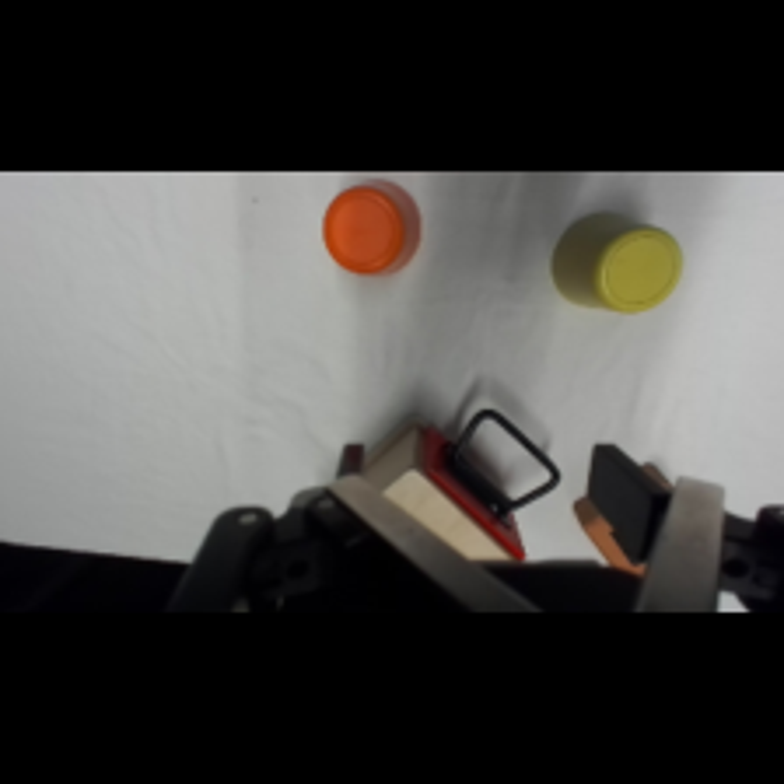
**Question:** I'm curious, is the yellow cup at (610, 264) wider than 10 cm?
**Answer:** No.

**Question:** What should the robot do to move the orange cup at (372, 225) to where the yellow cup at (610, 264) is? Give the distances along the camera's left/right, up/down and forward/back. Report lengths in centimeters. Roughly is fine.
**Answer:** 16 cm right; 3 cm down; 0 cm back.

